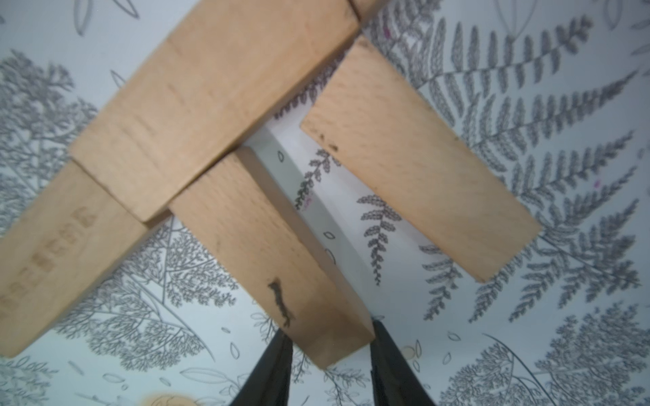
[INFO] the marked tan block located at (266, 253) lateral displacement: left: 19 millimetres
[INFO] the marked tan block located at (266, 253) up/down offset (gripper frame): up: 44 millimetres
